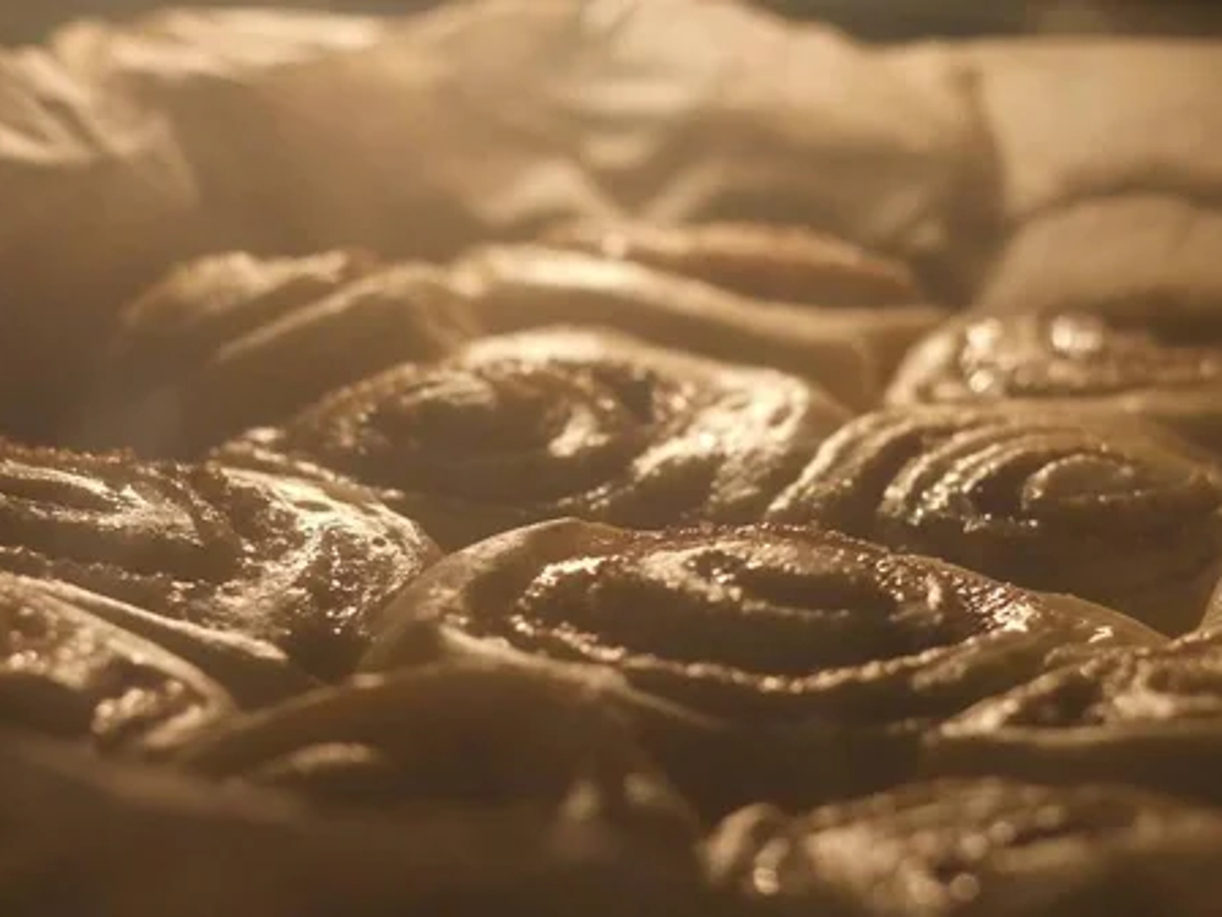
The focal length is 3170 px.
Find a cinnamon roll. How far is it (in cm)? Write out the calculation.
Position in the image: (747, 646)
Edges: (387, 613), (1155, 640)
Size in the image = √((1155 − 387)² + (640 − 613)²) = 768 px
True size ≈ 8.0 cm
Depth = focal length × true size / size in the image = 3170 × 8.0 / 768 = 33.0 cm
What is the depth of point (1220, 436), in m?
0.389
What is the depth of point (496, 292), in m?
0.421
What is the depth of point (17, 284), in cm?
41.6
